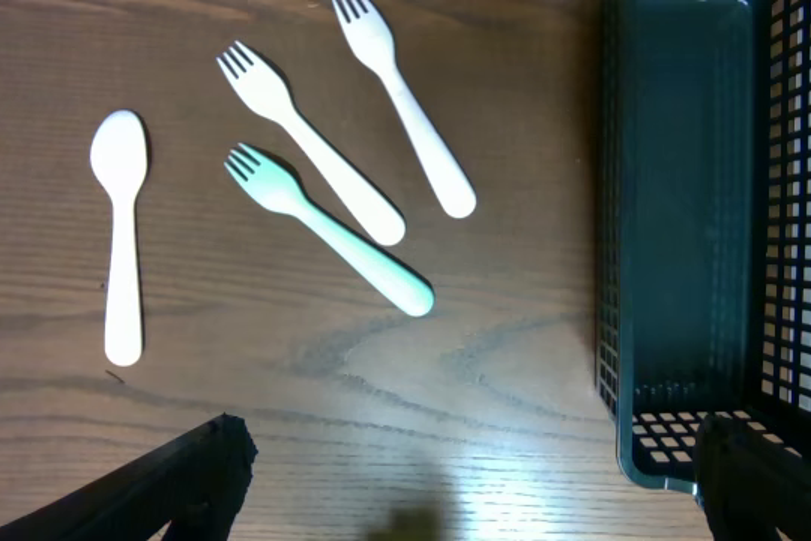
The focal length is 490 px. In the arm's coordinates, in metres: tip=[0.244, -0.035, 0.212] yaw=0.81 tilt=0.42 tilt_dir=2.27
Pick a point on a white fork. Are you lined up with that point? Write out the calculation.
White fork: pixel (259, 84)
Going straight down, the gripper lands at: (449, 309)
Gap right in the image: about -0.119 m
Gap up in the image: about 0.139 m
Image right, in the arm's axes = (cos(yaw), sin(yaw)) = (cos(0.81), sin(0.81)) = (0.689, 0.724)
Image up, in the arm's axes = (-sin(yaw), cos(yaw)) = (-0.724, 0.689)
Move = gap right * image right + gap up * image up = -0.119 * (0.689, 0.724) + 0.139 * (-0.724, 0.689) = (-0.183, 0.010) m
New position = tip + move = (0.244, -0.035) + (-0.183, 0.010) = (0.061, -0.025) m
Length of the move = sqrt((-0.183)^2 + 0.010^2) = 0.183 m
Lined up (within 0.02 m)? 0.183 >= 0.02, so no
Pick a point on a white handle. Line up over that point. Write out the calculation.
White handle: pixel (371, 209)
Going straight down, the gripper lands at: (449, 309)
Gap right in the image: about -0.049 m
Gap up in the image: about 0.064 m
Image right, in the arm's axes = (cos(yaw), sin(yaw)) = (cos(0.81), sin(0.81)) = (0.689, 0.724)
Image up, in the arm's axes = (-sin(yaw), cos(yaw)) = (-0.724, 0.689)
Move = gap right * image right + gap up * image up = -0.049 * (0.689, 0.724) + 0.064 * (-0.724, 0.689) = (-0.080, 0.009) m
New position = tip + move = (0.244, -0.035) + (-0.080, 0.009) = (0.164, -0.026) m
Length of the move = sqrt((-0.080)^2 + 0.009^2) = 0.081 m
Lined up before moving (within 0.02 m)? 0.081 >= 0.02, so no
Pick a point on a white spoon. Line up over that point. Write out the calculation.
White spoon: pixel (119, 149)
Going straight down, the gripper lands at: (449, 309)
Gap right in the image: about -0.206 m
Gap up in the image: about 0.099 m
Image right, in the arm's axes = (cos(yaw), sin(yaw)) = (cos(0.81), sin(0.81)) = (0.689, 0.724)
Image up, in the arm's axes = (-sin(yaw), cos(yaw)) = (-0.724, 0.689)
Move = gap right * image right + gap up * image up = -0.206 * (0.689, 0.724) + 0.099 * (-0.724, 0.689) = (-0.214, -0.081) m
New position = tip + move = (0.244, -0.035) + (-0.214, -0.081) = (0.030, -0.116) m
Length of the move = sqrt((-0.214)^2 + (-0.081)^2) = 0.229 m
Lined up before moving (within 0.02 m)? 0.229 >= 0.02, so no
